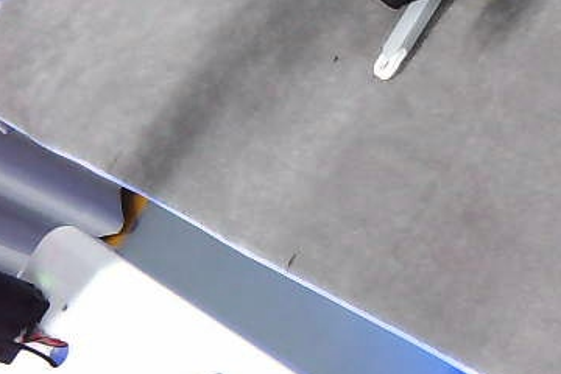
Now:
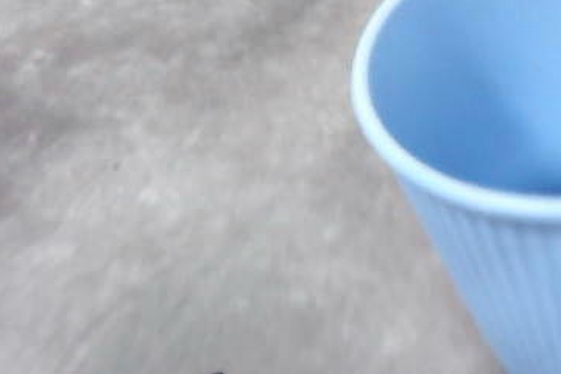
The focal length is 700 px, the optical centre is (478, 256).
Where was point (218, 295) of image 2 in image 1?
[546, 23]
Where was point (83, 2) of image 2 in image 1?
out of view
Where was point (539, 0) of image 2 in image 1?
out of view
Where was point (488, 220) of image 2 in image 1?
out of view
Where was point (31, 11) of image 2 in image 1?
out of view
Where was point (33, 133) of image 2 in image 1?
out of view
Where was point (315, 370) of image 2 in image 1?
out of view
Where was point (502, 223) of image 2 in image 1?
out of view
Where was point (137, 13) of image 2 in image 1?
out of view
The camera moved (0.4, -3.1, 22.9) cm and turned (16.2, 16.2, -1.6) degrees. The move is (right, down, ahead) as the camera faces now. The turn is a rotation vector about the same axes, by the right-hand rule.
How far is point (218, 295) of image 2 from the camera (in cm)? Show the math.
In image 1: (546, 23)
Lens distortion: small
Corrected for the turn = (546, 23) rotated by (-16.2, -16.2, 1.6) degrees = (350, 228)
Parallax in x = 350 - 218 = 132 px
Pixels from centre = 350 - 478 = -128 px
Depth = (focal length × move right - pixels from centre × move ahead) / parallax = (700 × 0.4 - (-128) × 22.9) / 132 = (280 - (-2931.2)) / 132 = 3211.2 / 132 = 24.3 cm
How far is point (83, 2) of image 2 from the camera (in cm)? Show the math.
In image 1: out of view, so can't triangulate
Depth by eye ≈ 37.7 cm
